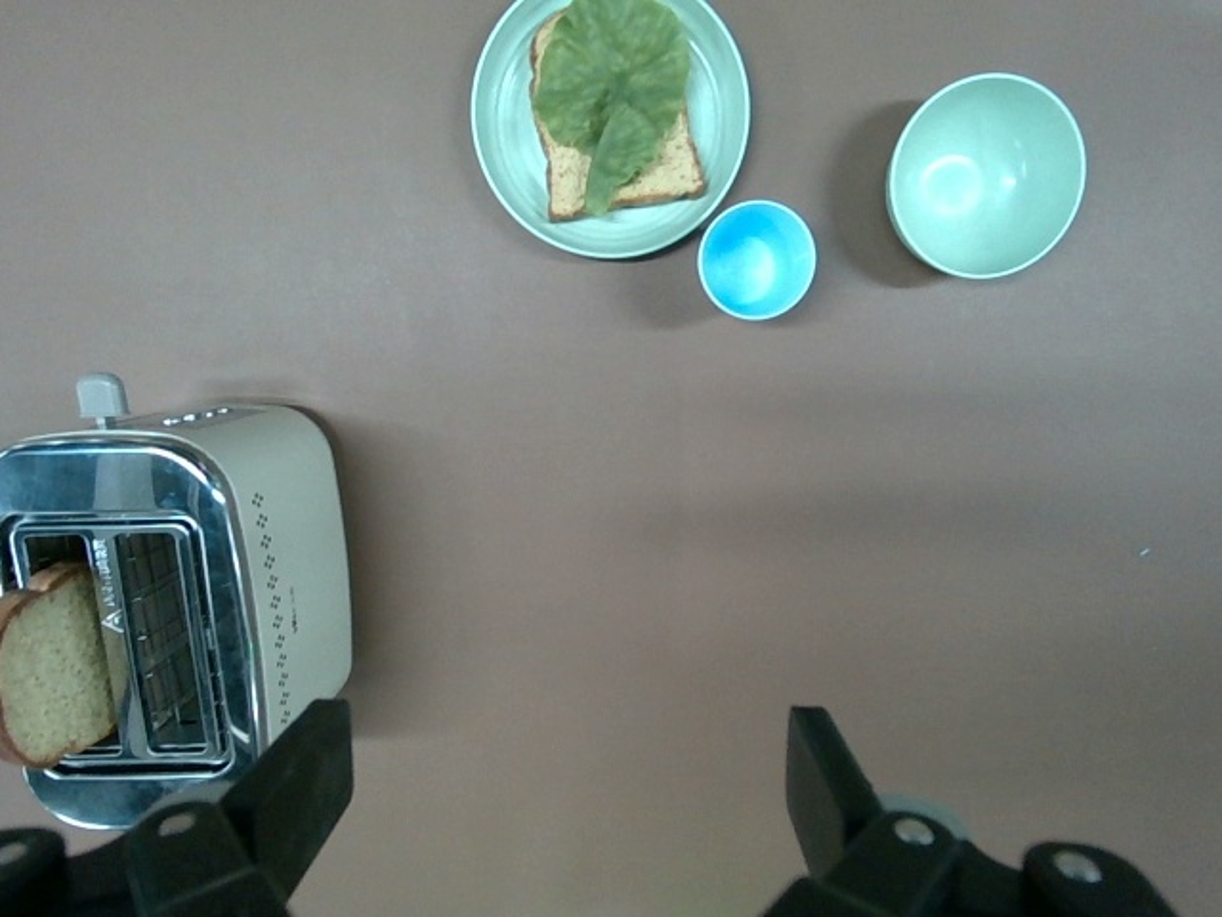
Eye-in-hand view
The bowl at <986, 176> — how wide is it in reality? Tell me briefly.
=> Roughly 5.3 inches.
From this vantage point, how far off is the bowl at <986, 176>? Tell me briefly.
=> 21.3 inches, roughly.
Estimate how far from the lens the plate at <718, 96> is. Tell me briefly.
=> 21.1 inches from the camera.
